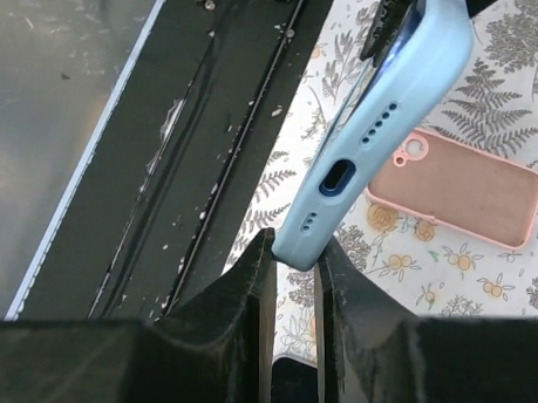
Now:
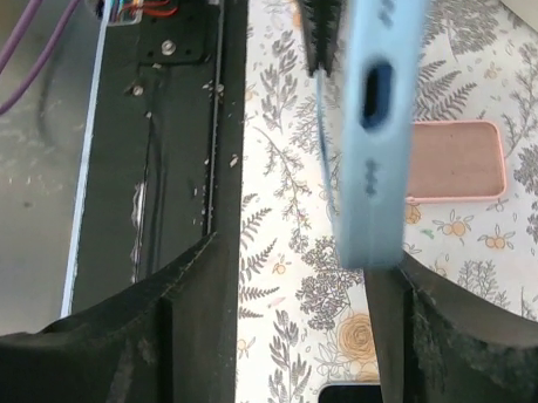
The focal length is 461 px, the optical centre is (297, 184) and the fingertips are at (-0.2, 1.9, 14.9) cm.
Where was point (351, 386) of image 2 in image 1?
[305, 365]
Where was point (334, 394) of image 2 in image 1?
[288, 366]
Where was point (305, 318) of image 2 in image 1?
[288, 287]
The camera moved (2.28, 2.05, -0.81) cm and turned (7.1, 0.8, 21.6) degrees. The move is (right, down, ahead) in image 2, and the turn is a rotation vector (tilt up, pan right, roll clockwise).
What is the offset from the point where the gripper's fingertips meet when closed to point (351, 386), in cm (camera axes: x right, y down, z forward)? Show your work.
In image 1: (305, 365)
Lens distortion: small
Corrected for the turn = (305, 365) rotated by (-7.1, -0.8, -21.6) degrees = (380, 417)
Shift in y = 417 - 386 = 31 px
Pixels from centre = 417 - 184 = 233 px
Depth = (focal length * move down - pixels from centre * move ahead) / shift = (461 * 2.05 - 233 * (-0.81)) / 31 = (945.05 - (-188.73)) / 31 = 1133.78 / 31 = 36.6 cm
Right of the camera = (x - centre x) * depth / focal length = (351 - 297) * 36.6 / 461 = 4.3 cm
Down from the camera = (y - centre y) * depth / focal length = (386 - 184) * 36.6 / 461 = 16.0 cm
Offset = (right, down, depth) - fingertips = (4.3, 16.0, 36.6) - (-0.2, 1.9, 14.9) = (4.5, 14.1, 21.7) cm
Between the fingers? no
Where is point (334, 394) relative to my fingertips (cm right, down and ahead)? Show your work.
In image 1: (288, 366)
Lens distortion: small
Corrected for the turn = (288, 366) rotated by (-7.1, -0.8, -21.6) degrees = (364, 425)
Shift in y = 425 - 394 = 31 px
Pixels from centre = 425 - 184 = 241 px
Depth = (focal length * move down - pixels from centre * move ahead) / shift = (461 * 2.05 - 241 * (-0.81)) / 31 = (945.05 - (-195.21)) / 31 = 1140.26 / 31 = 36.8 cm
Right of the camera = (x - centre x) * depth / focal length = (334 - 297) * 36.8 / 461 = 3.0 cm
Down from the camera = (y - centre y) * depth / focal length = (394 - 184) * 36.8 / 461 = 16.8 cm
Offset = (right, down, depth) - fingertips = (3.0, 16.8, 36.8) - (-0.2, 1.9, 14.9) = (3.2, 14.9, 21.9) cm
Between the fingers? no
